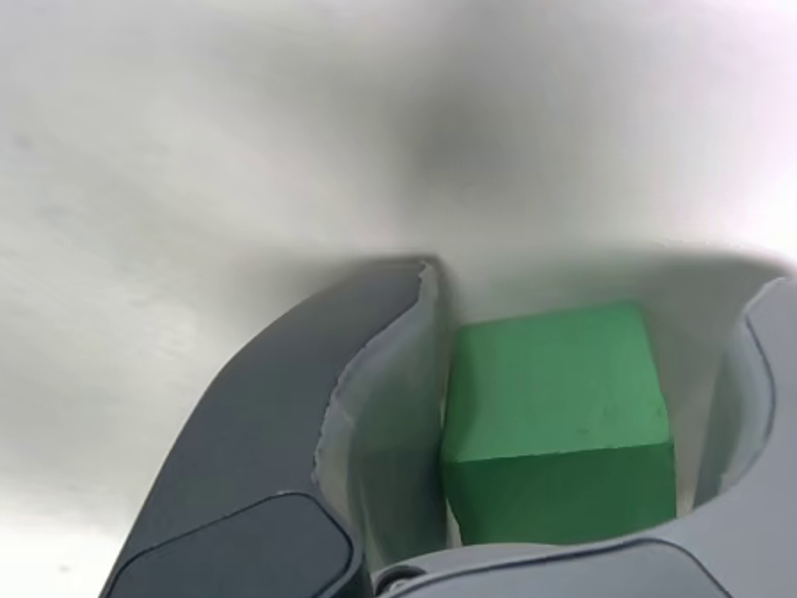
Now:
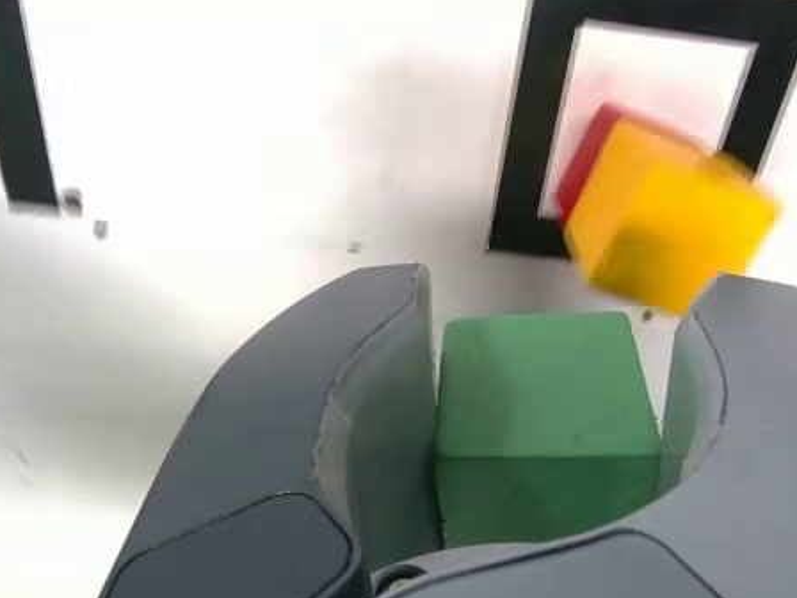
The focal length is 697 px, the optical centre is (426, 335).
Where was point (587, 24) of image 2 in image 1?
out of view
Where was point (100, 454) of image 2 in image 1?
out of view
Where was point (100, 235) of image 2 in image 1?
out of view
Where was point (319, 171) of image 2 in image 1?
out of view
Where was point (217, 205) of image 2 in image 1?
out of view
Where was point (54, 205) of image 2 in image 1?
out of view
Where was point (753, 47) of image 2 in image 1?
out of view
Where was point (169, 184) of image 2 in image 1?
out of view
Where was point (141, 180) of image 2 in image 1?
out of view
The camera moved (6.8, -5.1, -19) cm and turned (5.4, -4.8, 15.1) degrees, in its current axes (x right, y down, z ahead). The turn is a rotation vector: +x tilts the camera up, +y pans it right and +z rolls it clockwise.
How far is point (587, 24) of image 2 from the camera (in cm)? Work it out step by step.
Same point in image 1: out of view, so can't triangulate
Estimated depth ≈ 23.4 cm
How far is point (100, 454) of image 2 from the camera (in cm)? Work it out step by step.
Same point in image 1: out of view, so can't triangulate
Estimated depth ≈ 34.0 cm
